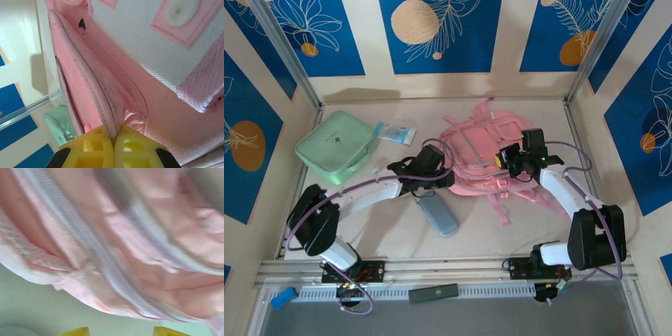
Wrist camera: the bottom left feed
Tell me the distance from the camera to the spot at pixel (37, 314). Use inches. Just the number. 6.8
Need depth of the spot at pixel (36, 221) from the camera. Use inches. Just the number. 4.8
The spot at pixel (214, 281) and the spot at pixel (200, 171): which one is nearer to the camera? spot at pixel (200, 171)
